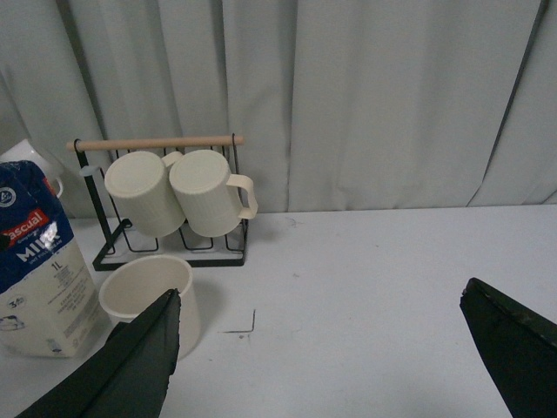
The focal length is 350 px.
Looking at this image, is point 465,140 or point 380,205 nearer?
point 465,140

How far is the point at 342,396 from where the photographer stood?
34.0 cm

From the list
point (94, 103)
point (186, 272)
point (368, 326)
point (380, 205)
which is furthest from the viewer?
point (380, 205)

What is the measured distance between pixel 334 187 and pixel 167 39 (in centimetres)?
34.6

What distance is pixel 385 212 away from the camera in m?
0.65

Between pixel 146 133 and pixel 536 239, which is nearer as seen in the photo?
pixel 146 133

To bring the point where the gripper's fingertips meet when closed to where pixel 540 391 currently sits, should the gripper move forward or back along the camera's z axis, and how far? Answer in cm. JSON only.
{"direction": "back", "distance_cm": 2.9}

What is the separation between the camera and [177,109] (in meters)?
0.50

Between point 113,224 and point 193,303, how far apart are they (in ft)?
1.02

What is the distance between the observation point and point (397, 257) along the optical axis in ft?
1.74

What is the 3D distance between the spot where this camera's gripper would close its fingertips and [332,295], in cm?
37.7

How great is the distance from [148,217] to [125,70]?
0.670 feet

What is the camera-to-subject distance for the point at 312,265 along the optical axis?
0.52 metres

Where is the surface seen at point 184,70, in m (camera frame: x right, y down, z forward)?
(-0.129, -0.194, 0.470)

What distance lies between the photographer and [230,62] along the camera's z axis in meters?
0.46

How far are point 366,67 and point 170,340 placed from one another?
479 millimetres

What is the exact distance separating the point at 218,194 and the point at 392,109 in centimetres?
29.5

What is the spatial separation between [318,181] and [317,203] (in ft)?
0.18

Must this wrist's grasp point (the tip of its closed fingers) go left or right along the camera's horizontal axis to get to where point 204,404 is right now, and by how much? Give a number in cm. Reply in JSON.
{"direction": "left", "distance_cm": 8.1}

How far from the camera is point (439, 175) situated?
1.967ft

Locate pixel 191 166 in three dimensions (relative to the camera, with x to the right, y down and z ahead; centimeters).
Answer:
(-10.9, -5.8, 43.4)

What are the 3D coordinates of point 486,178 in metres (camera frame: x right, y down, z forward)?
(0.366, -0.060, 0.606)

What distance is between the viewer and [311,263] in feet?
1.72

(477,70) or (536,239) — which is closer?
(477,70)

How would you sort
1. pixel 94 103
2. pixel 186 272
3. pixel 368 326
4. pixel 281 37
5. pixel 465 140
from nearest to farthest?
pixel 186 272 < pixel 368 326 < pixel 281 37 < pixel 94 103 < pixel 465 140

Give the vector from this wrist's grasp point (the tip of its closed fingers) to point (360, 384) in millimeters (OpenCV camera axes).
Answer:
(76, 152, 251)

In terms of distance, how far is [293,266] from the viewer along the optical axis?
1.692 feet
